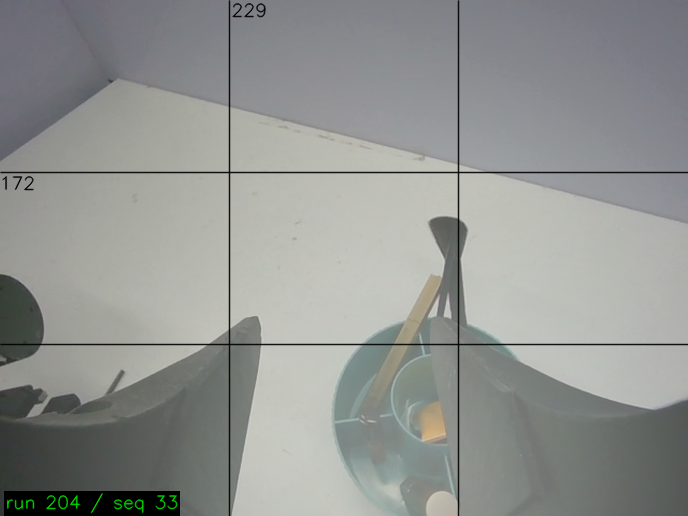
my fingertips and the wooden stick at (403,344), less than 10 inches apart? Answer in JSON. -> {"result": true}
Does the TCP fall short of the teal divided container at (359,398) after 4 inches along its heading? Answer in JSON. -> {"result": false}
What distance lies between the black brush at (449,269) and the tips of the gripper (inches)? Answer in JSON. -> {"result_in": 7.2}
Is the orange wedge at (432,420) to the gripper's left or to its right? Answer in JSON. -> {"result": "right"}
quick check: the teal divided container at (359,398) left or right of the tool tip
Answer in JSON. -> {"result": "right"}
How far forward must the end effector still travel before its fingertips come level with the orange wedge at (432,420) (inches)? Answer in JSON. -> {"result_in": 0.9}
